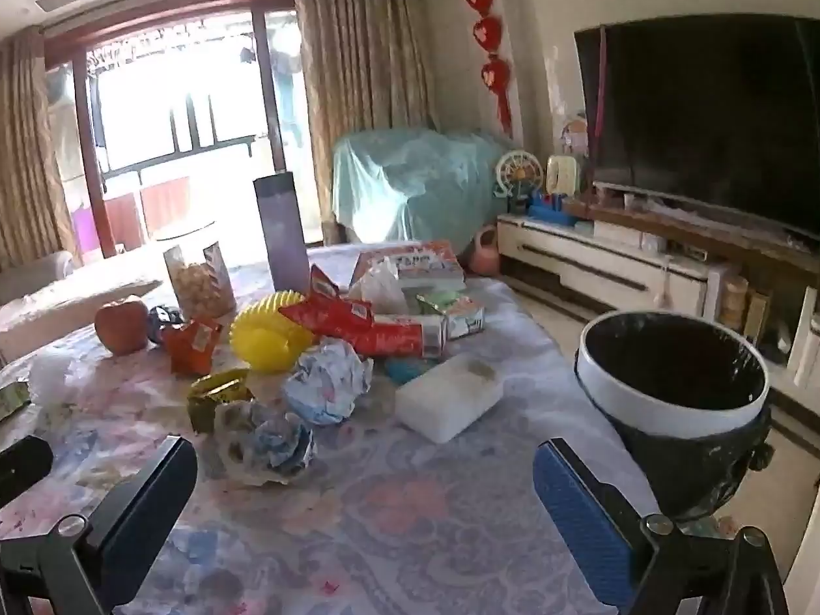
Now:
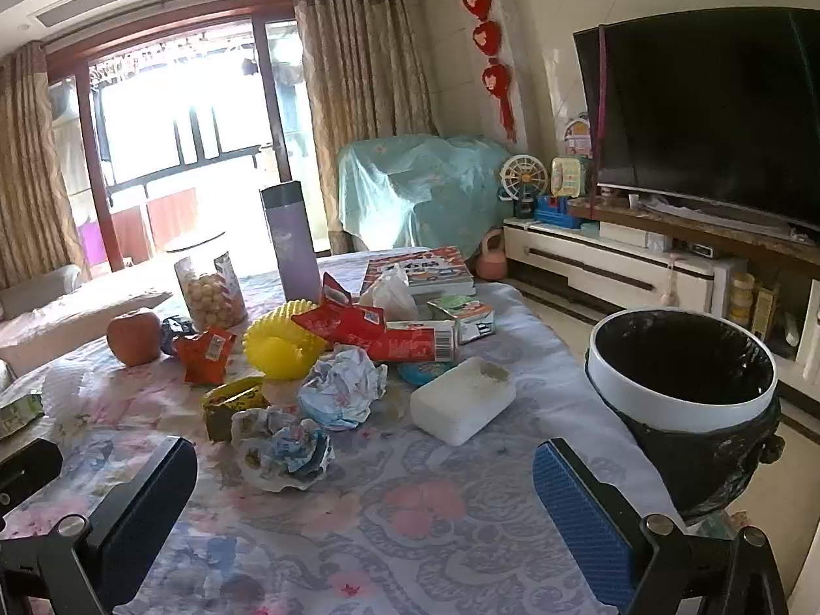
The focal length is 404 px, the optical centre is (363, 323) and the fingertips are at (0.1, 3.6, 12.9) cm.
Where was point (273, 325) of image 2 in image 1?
[260, 316]
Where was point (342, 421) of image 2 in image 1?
[326, 415]
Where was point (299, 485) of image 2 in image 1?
[281, 480]
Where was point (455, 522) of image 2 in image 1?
[438, 522]
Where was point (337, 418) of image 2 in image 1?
[321, 413]
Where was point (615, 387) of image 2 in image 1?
[604, 389]
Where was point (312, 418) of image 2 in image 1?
[296, 412]
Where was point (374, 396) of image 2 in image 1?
[359, 391]
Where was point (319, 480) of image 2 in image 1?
[301, 475]
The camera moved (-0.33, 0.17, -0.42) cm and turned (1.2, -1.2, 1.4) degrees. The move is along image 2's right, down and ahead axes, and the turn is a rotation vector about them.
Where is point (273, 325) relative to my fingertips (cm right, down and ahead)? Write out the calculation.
Match in image 1: (260, 316)
Lens distortion: small
Corrected for the turn = (260, 316) rotated by (-1.2, 1.2, -1.4) degrees = (269, 327)
Parallax in x = 269 - 273 = -4 px, too small to triangulate
Depth ~ 37.3 cm
Right of the camera ~ -8.5 cm
Down from the camera ~ 0.2 cm
From the fingertips = (right, down, depth) - fingertips = (-8.5, 0.2, 37.3) - (0.1, 3.6, 12.9) = (-8.6, -3.4, 24.4) cm
If I closed now, would that point be between the fingertips? no
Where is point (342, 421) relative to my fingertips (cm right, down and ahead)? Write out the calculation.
Match in image 1: (326, 415)
Lens distortion: small
Corrected for the turn = (326, 415) rotated by (-1.2, 1.2, -1.4) degrees = (337, 425)
Parallax in x = 337 - 342 = -5 px, too small to triangulate
Depth ~ 29.9 cm
Right of the camera ~ -1.6 cm
Down from the camera ~ 7.4 cm
From the fingertips = (right, down, depth) - fingertips = (-1.6, 7.4, 29.9) - (0.1, 3.6, 12.9) = (-1.7, 3.8, 17.0) cm
If I closed now, would that point be between the fingertips? no
